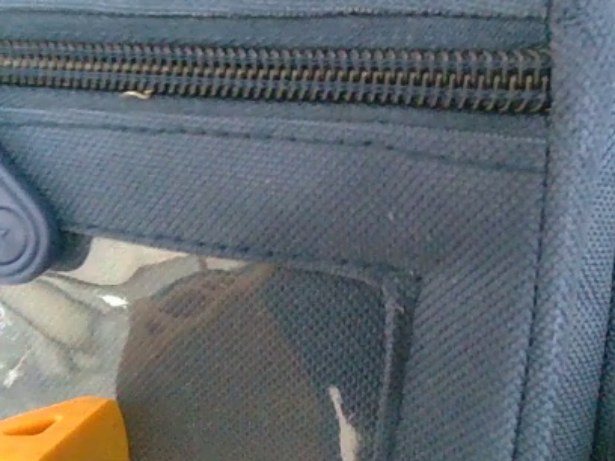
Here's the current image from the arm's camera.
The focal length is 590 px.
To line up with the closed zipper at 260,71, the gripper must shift left.
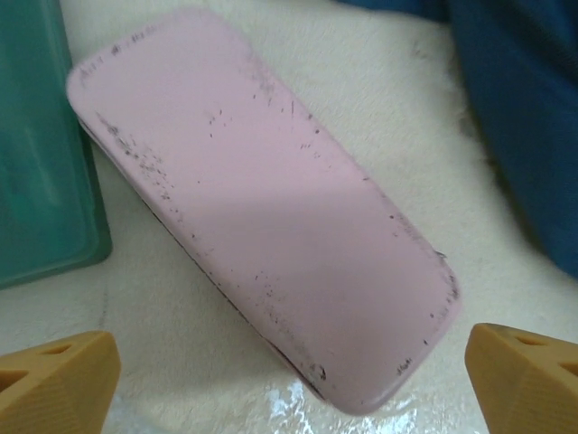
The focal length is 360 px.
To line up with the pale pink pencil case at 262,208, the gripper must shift left.
